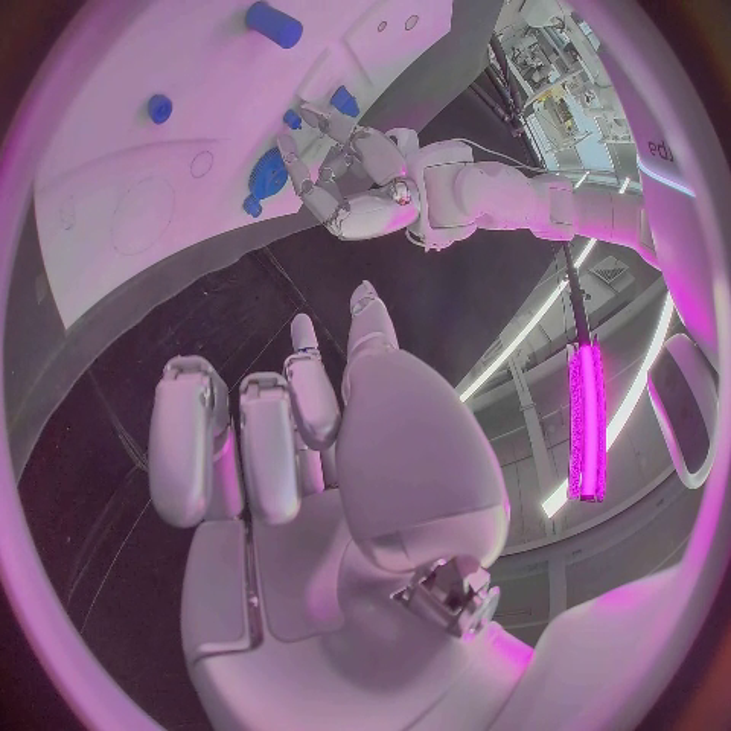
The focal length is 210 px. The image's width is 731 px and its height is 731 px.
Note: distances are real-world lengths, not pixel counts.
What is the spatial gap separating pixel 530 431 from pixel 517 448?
51.2 centimetres

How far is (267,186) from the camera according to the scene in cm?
20.4

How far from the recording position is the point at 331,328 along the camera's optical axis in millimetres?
1016

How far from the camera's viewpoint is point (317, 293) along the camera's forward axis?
944mm

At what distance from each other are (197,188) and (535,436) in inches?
94.45

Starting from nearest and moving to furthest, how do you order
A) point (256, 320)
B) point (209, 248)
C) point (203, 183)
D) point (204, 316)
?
point (203, 183) < point (209, 248) < point (204, 316) < point (256, 320)

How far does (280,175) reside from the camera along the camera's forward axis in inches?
8.20

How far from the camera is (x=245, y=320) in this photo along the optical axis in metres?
0.744

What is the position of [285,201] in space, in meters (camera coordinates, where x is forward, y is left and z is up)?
(0.307, 0.128, 0.230)

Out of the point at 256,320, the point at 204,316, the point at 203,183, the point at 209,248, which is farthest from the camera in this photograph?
the point at 256,320

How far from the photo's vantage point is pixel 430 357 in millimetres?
1068

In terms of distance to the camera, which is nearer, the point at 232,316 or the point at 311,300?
the point at 232,316

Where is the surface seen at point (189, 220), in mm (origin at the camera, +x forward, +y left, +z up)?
(155, 180, 124)

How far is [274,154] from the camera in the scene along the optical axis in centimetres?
18.2

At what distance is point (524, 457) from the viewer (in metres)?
1.810

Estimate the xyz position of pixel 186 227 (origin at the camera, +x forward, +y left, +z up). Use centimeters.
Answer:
(15.8, 18.6, 11.9)

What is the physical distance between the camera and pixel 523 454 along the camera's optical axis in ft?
6.048

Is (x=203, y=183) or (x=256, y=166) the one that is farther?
(x=256, y=166)

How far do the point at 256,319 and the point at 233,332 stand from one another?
11.1 cm

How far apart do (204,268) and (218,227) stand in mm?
65

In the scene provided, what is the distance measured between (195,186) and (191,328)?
61.1 cm

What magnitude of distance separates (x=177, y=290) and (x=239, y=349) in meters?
0.542

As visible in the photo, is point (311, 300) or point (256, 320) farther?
point (311, 300)
